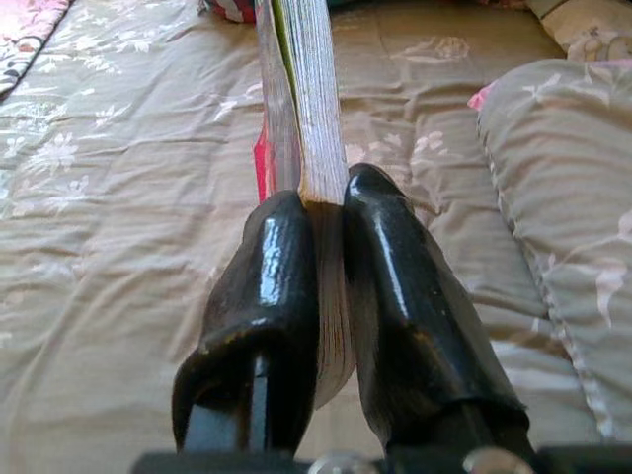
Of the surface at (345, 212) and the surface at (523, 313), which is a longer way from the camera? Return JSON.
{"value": "surface at (523, 313)"}

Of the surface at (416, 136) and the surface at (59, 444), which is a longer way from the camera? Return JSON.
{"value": "surface at (416, 136)"}

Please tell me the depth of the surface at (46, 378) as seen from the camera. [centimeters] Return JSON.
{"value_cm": 37.5}

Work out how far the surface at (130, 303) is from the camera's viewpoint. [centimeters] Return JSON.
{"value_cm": 41.9}

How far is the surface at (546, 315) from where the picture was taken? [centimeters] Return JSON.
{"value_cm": 37.3}

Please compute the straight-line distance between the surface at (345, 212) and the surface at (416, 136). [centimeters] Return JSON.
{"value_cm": 53.1}

